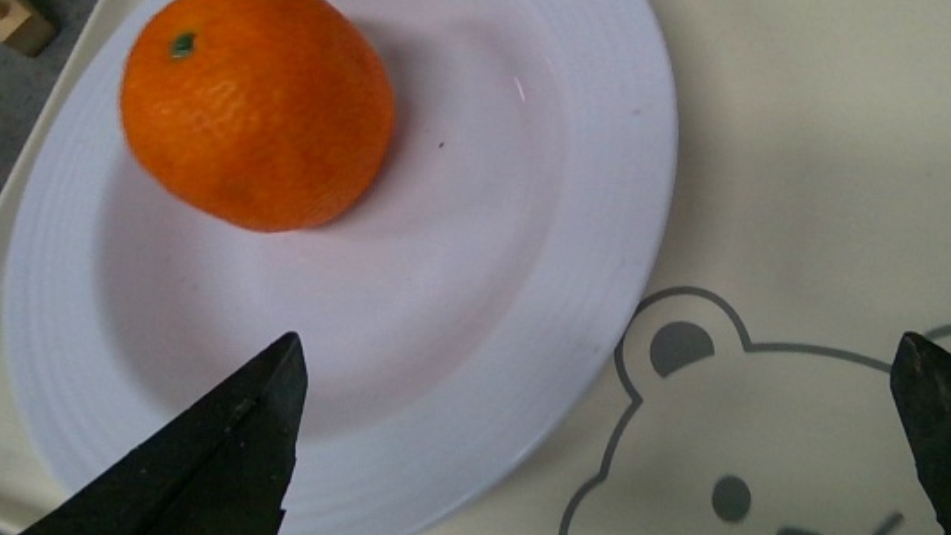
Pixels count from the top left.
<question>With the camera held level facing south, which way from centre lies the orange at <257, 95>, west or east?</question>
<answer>east</answer>
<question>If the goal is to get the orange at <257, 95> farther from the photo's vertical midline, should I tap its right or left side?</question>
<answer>right</answer>
